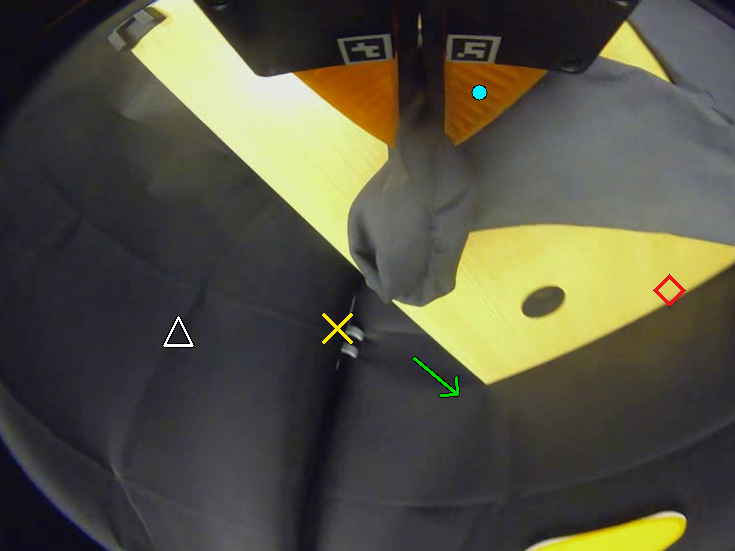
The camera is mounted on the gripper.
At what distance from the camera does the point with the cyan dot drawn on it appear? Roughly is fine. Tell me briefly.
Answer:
Approximately 88 mm.
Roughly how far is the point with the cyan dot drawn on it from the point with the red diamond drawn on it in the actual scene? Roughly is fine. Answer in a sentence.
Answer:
It comes to 457 mm.
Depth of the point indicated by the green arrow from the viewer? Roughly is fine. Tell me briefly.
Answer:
Looks like 446 mm.
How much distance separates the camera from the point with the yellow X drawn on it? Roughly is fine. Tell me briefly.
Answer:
557 mm, roughly.
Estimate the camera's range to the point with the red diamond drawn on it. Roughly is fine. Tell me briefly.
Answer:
About 295 mm.
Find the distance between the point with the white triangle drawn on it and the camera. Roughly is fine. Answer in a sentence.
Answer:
It's 385 mm away.
